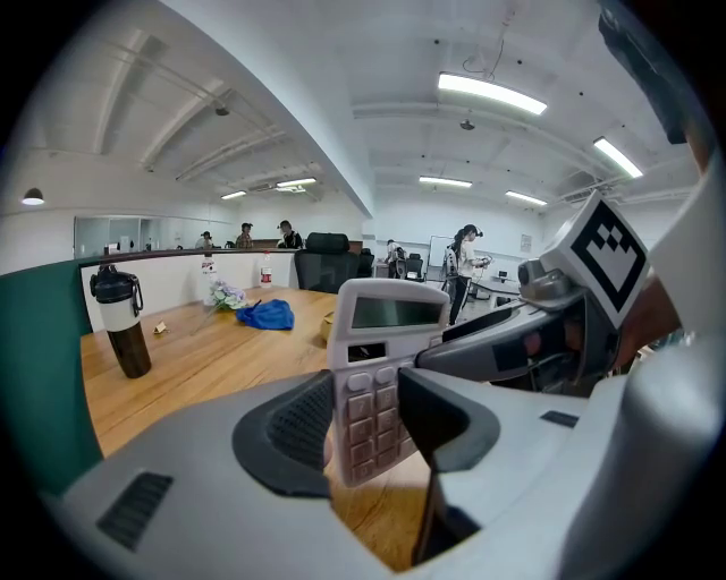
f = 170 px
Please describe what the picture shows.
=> A wide-angle view from a gripper shows its jaws holding an object above a wooden desk, with people standing in a bright, white-walled room in the background.
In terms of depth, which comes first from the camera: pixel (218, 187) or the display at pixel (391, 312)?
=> The display at pixel (391, 312).
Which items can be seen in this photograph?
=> A calculator, a tumbler, flowers, a blue cloth-like item, a bottle, a wooden desk, an office chair, gripper parts and several people are visible.
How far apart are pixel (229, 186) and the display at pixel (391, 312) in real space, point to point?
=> About 660.0 centimeters.
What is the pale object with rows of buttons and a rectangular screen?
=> A calculator.
